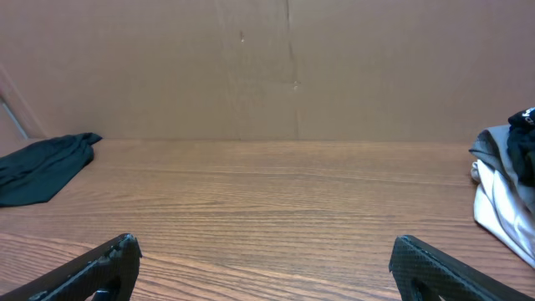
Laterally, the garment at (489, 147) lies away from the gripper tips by 32.7 cm right.
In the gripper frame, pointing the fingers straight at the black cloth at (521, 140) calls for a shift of 31.3 cm right and 5.6 cm down.
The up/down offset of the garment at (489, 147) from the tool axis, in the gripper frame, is 9.0 cm down.
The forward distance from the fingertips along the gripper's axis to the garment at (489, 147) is 29.0 cm.
